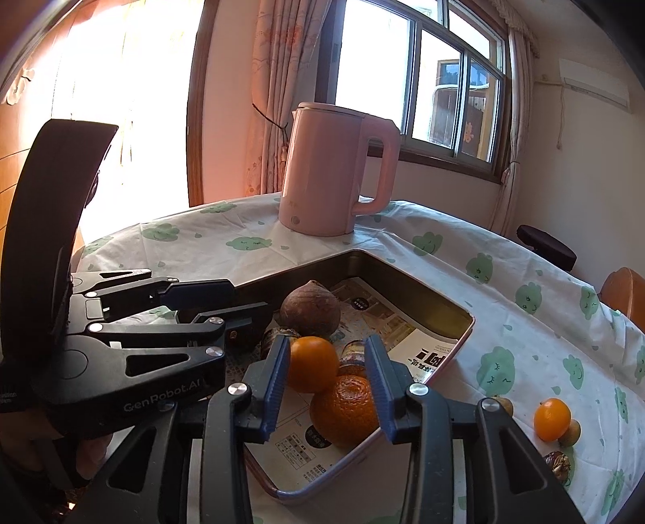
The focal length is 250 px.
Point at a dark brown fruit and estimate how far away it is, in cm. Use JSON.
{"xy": [310, 310], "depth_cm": 18.1}
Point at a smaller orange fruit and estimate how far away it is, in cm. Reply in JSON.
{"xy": [314, 359], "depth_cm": 12.1}
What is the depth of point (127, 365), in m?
0.06
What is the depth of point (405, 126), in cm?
119.7
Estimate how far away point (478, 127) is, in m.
1.48
